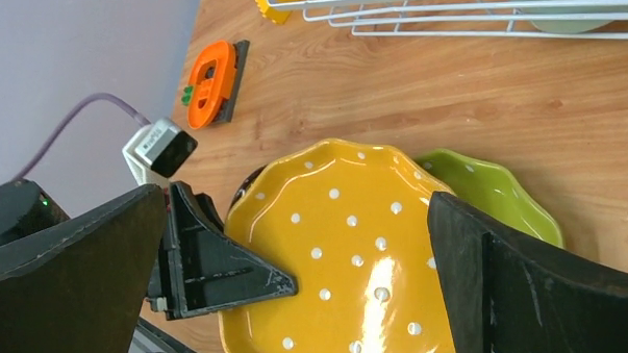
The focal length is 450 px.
Compared with the jaws, is the orange white-dotted plate at pixel (327,217) on the left or the right? -> Right.
what depth is the orange white-dotted plate at pixel (327,217) at
Report lengths in cm. -> ~32.9 centimetres.
